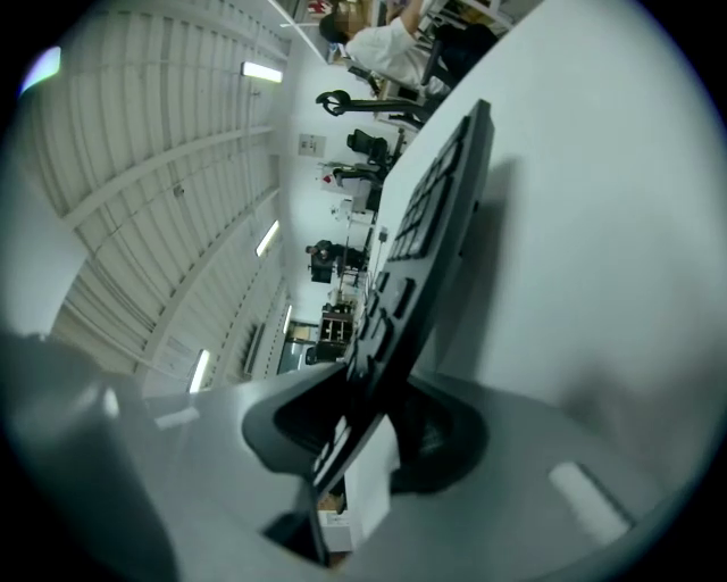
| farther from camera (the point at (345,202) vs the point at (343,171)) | the point at (345,202) |
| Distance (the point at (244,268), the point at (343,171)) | 287 cm |
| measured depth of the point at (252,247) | 349 cm |
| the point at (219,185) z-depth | 193 cm |
